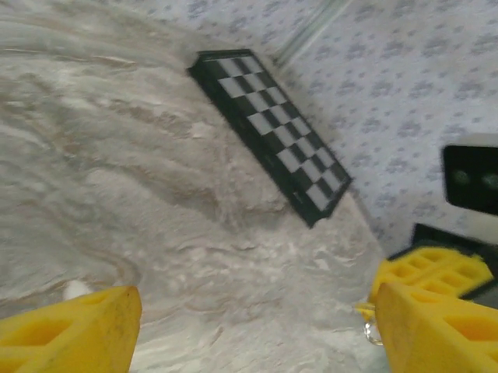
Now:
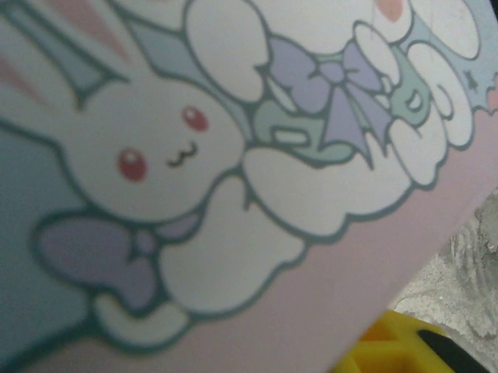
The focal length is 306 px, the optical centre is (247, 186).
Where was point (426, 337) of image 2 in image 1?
on the gripper
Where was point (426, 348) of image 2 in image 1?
on the gripper
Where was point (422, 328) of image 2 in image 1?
on the gripper
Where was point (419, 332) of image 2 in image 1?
on the gripper
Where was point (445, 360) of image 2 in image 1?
on the gripper
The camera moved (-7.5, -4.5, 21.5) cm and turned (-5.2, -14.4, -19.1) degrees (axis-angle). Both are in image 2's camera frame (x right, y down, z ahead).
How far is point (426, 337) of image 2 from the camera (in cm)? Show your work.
In image 1: it moves with the camera, so can't triangulate
Depth by eye ≈ 6.0 cm
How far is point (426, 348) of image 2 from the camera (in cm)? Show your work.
In image 1: it moves with the camera, so can't triangulate
Depth by eye ≈ 5.7 cm
